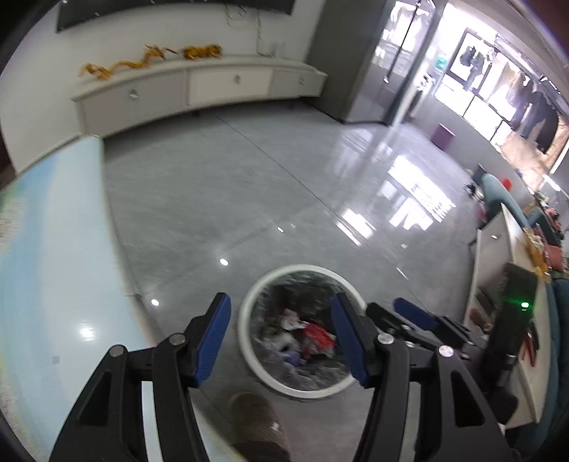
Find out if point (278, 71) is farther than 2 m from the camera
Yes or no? No.
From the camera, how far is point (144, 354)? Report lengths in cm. 7.2 cm.
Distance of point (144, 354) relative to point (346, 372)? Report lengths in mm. 352 mm.
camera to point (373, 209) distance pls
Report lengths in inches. 40.7 in.
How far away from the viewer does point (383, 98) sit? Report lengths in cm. 167.8 cm.
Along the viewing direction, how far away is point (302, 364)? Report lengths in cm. 39.8 cm.
